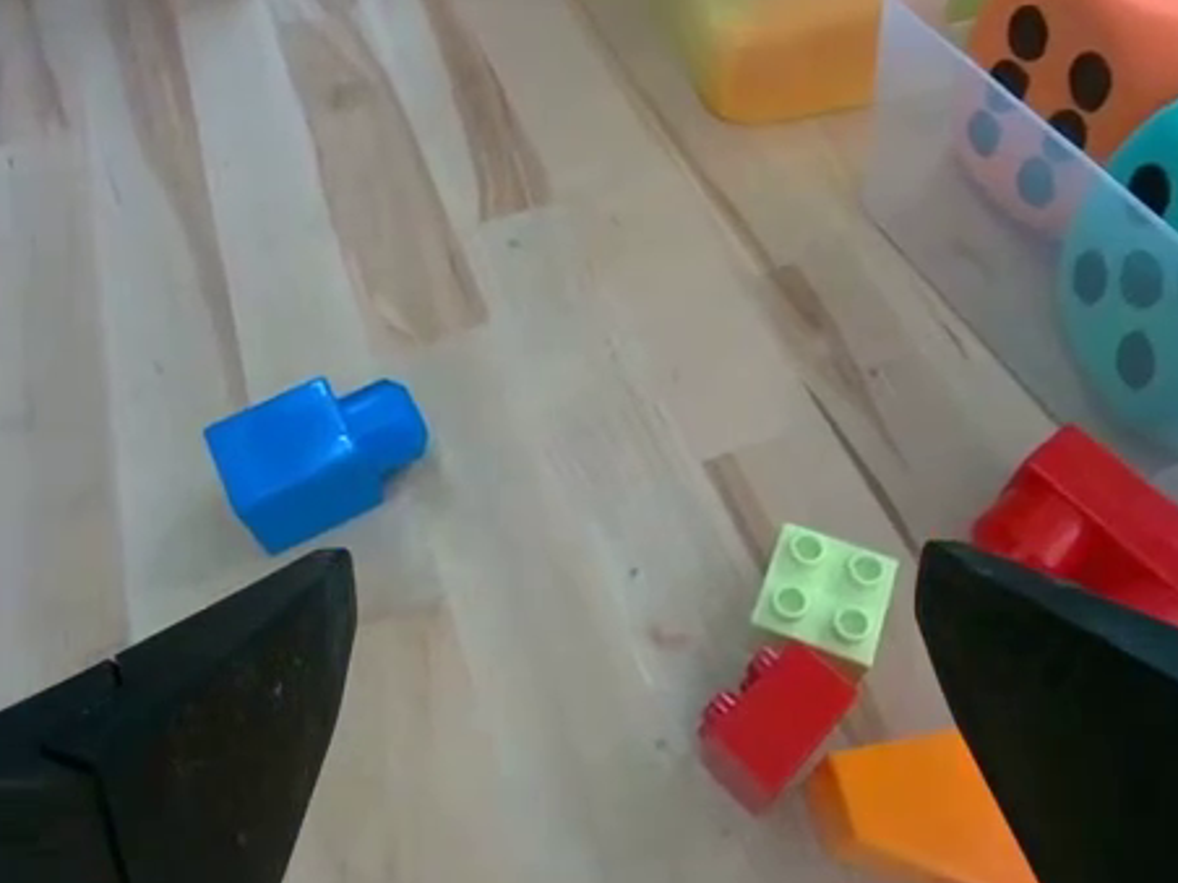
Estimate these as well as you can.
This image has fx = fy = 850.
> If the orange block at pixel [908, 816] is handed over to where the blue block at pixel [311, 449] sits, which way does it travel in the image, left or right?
left
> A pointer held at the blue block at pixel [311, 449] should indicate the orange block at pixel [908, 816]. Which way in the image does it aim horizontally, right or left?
right
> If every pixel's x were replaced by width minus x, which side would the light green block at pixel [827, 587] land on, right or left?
left
